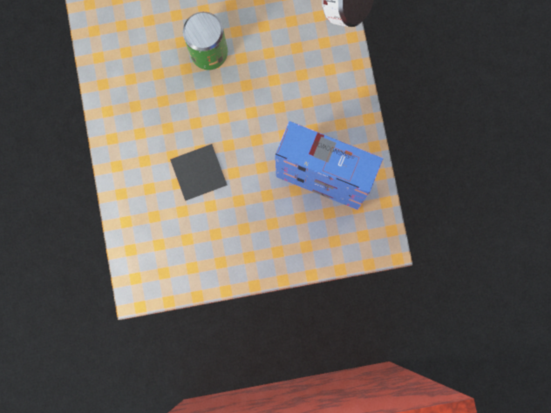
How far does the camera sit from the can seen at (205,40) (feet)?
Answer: 5ft
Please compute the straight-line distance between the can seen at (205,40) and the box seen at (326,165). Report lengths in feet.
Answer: 1ft
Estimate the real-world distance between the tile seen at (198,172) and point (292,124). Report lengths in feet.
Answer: 1ft
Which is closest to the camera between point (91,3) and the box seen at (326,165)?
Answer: the box seen at (326,165)
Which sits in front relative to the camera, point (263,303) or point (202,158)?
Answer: point (202,158)
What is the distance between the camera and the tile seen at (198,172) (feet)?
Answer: 5ft
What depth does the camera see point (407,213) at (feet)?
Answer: 8ft
